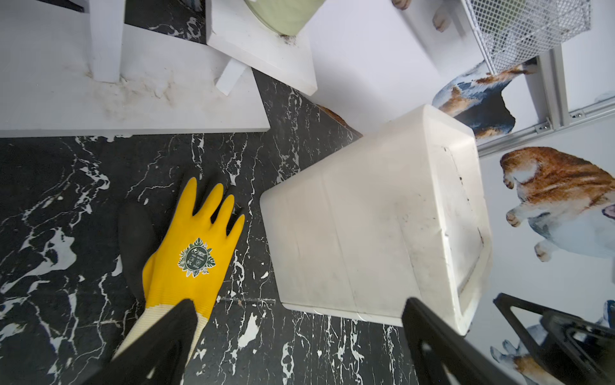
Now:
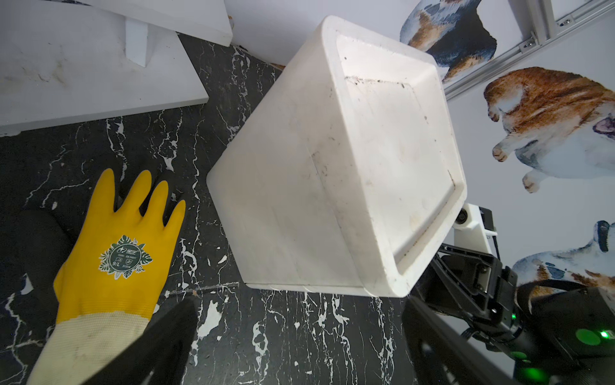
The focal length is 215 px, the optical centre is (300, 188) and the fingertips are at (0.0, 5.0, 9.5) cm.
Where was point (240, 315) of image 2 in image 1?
[274, 332]
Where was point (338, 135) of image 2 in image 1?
[425, 193]
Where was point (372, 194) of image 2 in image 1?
[448, 244]
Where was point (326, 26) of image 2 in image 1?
[423, 111]
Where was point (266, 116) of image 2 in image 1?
[351, 162]
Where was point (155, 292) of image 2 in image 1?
[213, 295]
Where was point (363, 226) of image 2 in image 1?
[437, 269]
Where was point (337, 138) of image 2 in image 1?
[423, 195]
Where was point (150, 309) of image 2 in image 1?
[209, 310]
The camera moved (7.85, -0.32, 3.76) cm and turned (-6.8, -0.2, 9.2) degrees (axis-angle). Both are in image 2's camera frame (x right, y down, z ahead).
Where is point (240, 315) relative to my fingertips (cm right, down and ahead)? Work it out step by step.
Match in image 1: (274, 332)
Lens distortion: small
With the camera's turn undone = (274, 332) rotated by (6.8, 0.2, -9.2) degrees = (296, 300)
Parallax in x = 296 - 240 = 56 px
Pixels from centre = 296 - 300 = -4 px
Depth = (focal length * move right - pixels from centre * move ahead) / parallax = (215 * 7.85 - (-4) * 3.76) / 56 = (1687.75 - (-15.04)) / 56 = 1702.79 / 56 = 30.4 cm
Right of the camera ~ -8.5 cm
Down from the camera ~ 16.8 cm
Offset = (right, down, depth) - fingertips = (-8.5, 16.8, 30.4) - (0.0, 5.0, 9.5) = (-8.5, 11.8, 20.9) cm
Is that point where the fingertips would close? no
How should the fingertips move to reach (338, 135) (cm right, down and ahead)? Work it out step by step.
Match in image 1: (425, 193)
Lens distortion: small
With the camera's turn undone = (425, 193) rotated by (6.8, 0.2, -9.2) degrees = (424, 147)
Parallax in x = 424 - 338 = 86 px
Pixels from centre = 424 - 300 = 124 px
Depth = (focal length * move right - pixels from centre * move ahead) / parallax = (215 * 7.85 - 124 * 3.76) / 86 = (1687.75 - 466.24) / 86 = 1221.51 / 86 = 14.2 cm
Right of the camera ~ 2.5 cm
Down from the camera ~ -3.3 cm
Offset = (right, down, depth) - fingertips = (2.5, -3.3, 14.2) - (0.0, 5.0, 9.5) = (2.5, -8.3, 4.7) cm
Is that point where the fingertips would close? no
